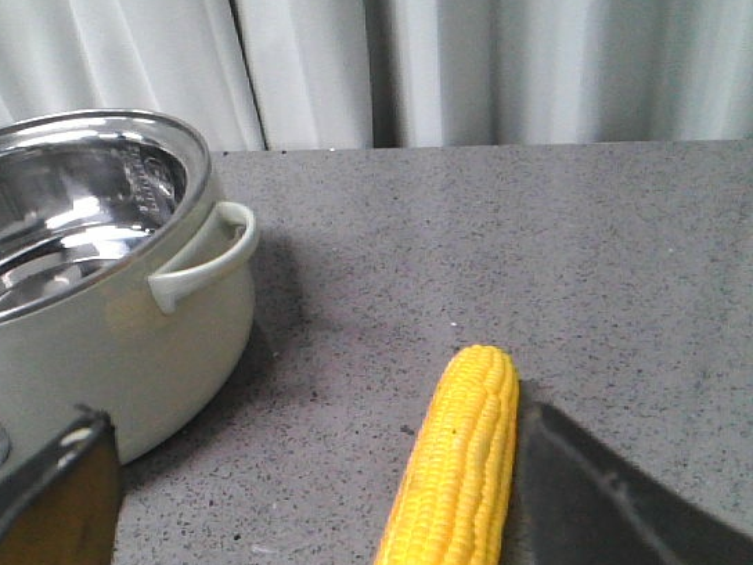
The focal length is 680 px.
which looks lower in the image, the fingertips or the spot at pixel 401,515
the spot at pixel 401,515

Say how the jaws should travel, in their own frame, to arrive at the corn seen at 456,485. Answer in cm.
right by 6.3 centimeters, down by 12.1 centimeters and forward by 14.5 centimeters

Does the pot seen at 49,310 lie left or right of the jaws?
left

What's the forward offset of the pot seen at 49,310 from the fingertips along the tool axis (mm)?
186 millimeters

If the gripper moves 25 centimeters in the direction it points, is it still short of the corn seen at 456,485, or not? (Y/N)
N

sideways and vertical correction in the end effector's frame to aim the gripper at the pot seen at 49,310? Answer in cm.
left by 11.9 centimeters and down by 5.5 centimeters

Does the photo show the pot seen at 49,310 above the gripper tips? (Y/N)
Y

